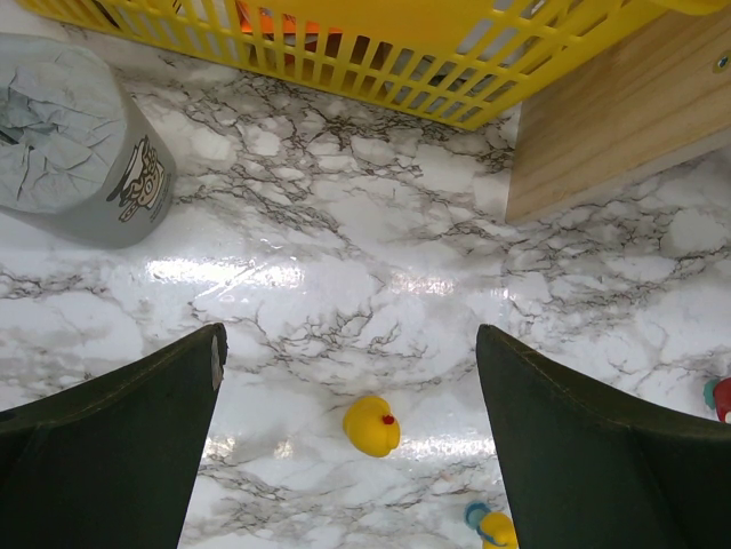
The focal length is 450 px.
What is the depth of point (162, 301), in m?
0.352
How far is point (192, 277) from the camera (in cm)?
35.8
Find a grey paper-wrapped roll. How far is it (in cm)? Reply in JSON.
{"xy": [87, 170], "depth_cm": 24.4}
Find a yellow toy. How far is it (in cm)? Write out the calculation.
Pixel: (371, 428)
Edge pixels: (353, 444), (390, 412)
Apparent span = √((390 − 353)² + (444 − 412)²) = 49 px
Actual span ≈ 3.6 cm
Depth = focal length × actual span ÷ apparent span = 450 × 3.6 ÷ 49 = 33.1 cm
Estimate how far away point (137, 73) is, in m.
0.362
